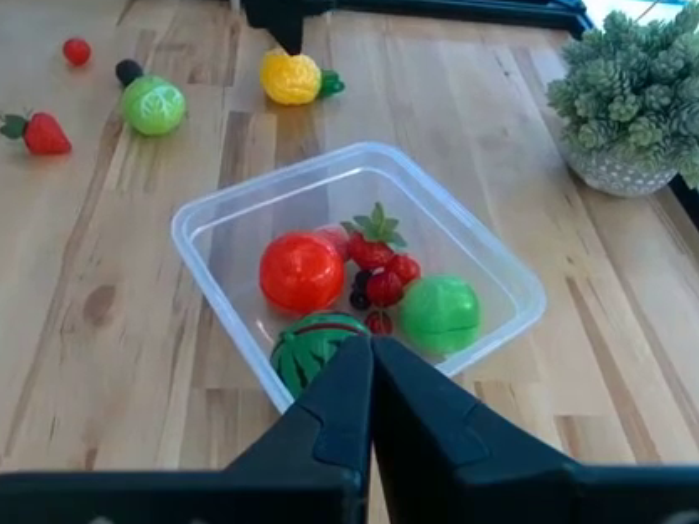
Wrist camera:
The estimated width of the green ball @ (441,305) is 0.050 m.
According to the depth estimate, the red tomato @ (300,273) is 0.350 m from the camera.
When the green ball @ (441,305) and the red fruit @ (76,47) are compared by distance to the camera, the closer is the green ball.
